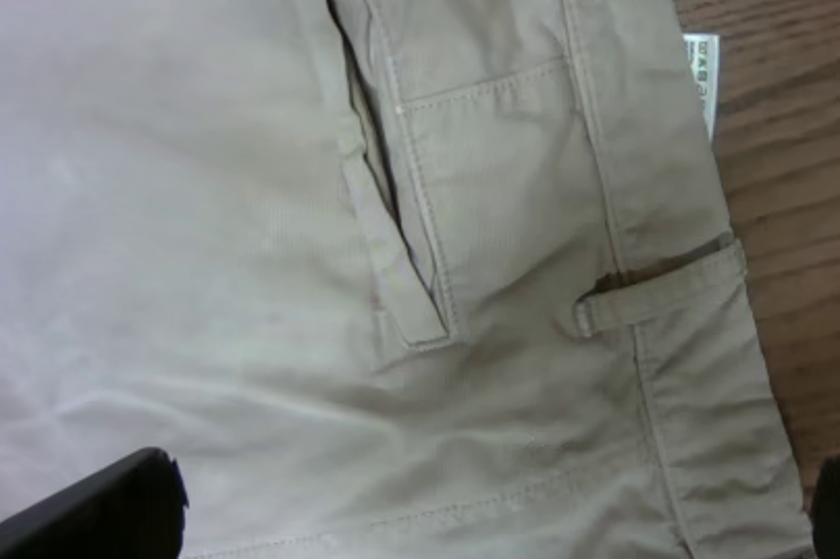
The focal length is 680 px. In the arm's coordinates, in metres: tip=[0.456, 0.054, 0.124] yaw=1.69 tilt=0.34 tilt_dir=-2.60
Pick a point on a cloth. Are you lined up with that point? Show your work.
Cloth: pixel (283, 221)
Spot straight below the gripper: (556, 301)
Gap right in the picture ≈ -0.095 m
Gap up in the picture ≈ 0.024 m
Picture right, in the arm's axes = (cos(yaw), sin(yaw)) = (cos(1.69), sin(1.69)) = (-0.119, 0.993)
Picture up, in the arm's axes = (-sin(yaw), cos(yaw)) = (-0.993, -0.119)
Move = gap right × picture right + gap up × picture up = -0.095 × (-0.119, 0.993) + 0.024 × (-0.993, -0.119) = (-0.013, -0.097) m
New position = tip + move = (0.456, 0.054) + (-0.013, -0.097) = (0.443, -0.043) m
Length of the move = √((-0.013)² + (-0.097)²) = 0.098 m
Lined up (within 0.02 m)? 0.098 ≥ 0.02, so no
